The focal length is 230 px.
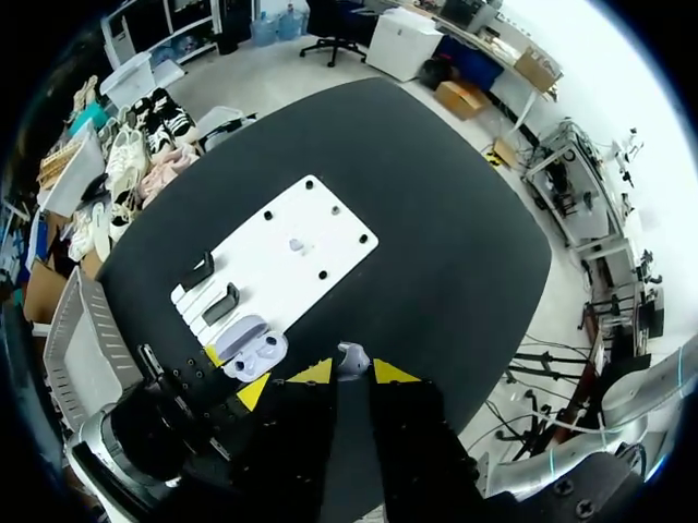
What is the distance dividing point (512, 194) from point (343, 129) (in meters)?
0.43

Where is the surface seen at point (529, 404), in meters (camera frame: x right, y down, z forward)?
(1.392, 1.042, 1.199)

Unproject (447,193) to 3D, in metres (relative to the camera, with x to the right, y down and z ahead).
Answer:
(0.181, -0.155, 0.399)

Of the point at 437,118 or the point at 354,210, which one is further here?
the point at 437,118

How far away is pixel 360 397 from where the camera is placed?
0.993 feet

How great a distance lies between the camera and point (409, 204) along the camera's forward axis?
1.233 feet

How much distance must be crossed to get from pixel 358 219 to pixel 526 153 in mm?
2620

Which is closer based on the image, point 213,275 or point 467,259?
point 213,275

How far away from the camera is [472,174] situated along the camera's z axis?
42.8cm

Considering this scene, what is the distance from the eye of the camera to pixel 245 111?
3.980 ft

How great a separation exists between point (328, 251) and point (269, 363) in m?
0.20

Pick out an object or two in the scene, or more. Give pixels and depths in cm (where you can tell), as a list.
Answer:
- stands [220, 304]: 26.1 cm
- small pale earbud [351, 355]

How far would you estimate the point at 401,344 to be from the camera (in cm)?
32.8

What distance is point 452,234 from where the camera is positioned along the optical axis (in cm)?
38.2

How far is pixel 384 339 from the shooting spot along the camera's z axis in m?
0.33

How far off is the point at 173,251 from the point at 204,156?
0.622 ft

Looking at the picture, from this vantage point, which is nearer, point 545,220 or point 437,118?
point 437,118

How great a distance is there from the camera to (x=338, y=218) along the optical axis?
0.34 meters
